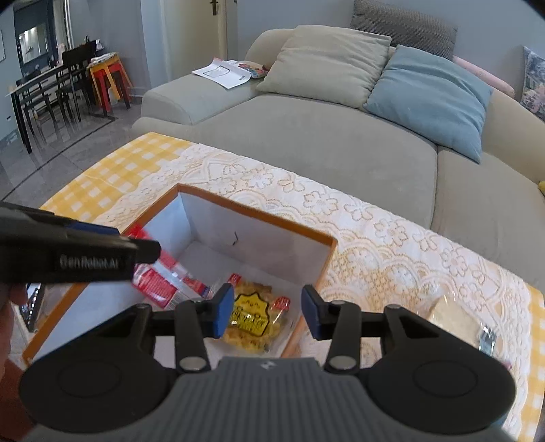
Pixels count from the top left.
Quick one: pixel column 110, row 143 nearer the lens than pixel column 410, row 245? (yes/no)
no
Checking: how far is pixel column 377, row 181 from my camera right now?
around 0.528 metres
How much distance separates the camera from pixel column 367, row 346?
around 0.278 metres
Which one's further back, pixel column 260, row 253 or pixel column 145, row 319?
pixel column 260, row 253
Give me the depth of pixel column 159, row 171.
around 0.535 metres
